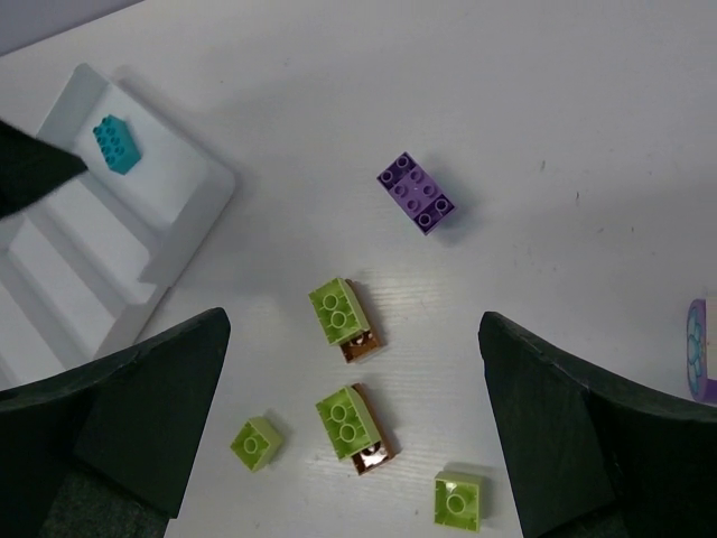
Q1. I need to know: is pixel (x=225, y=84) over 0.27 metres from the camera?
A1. Yep.

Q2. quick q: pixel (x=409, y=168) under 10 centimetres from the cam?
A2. Nope.

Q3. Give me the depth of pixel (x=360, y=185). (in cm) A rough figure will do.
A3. 39 centimetres.

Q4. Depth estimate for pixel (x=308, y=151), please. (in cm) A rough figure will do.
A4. 42 centimetres.

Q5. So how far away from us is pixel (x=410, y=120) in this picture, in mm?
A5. 385 millimetres.

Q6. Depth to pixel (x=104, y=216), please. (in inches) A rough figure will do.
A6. 20 inches.

